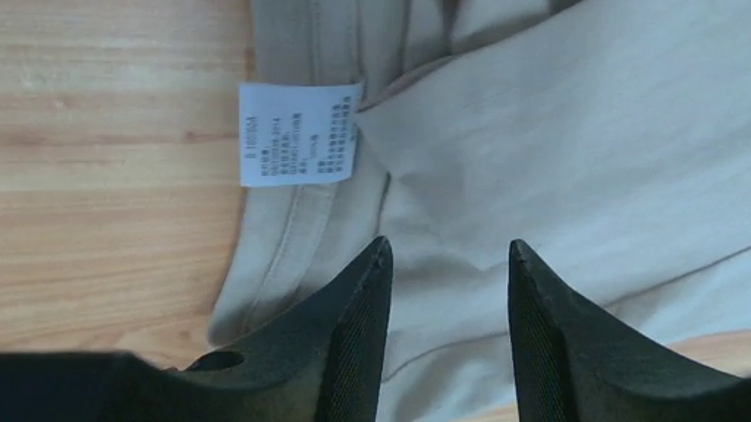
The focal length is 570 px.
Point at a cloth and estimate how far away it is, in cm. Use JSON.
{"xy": [627, 37], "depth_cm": 15.0}
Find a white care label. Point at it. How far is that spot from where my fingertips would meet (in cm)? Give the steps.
Where the fingertips would meet: at (448, 255), depth ≈ 14.9 cm
White care label: at (298, 129), depth ≈ 14.5 cm
Ahead = object depth − fingertip depth = 14.5 − 14.9 = -0.4 cm
Right of the fingertips ≈ -3.8 cm
Down from the fingertips ≈ -3.2 cm
Straight-line distance = √(ahead² + right² + down²) = √((-0.4)² + (-3.8)² + (-3.2)²) = 5.0 cm
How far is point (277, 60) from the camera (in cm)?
14.1
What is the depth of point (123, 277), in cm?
17.2
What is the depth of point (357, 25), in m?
0.140
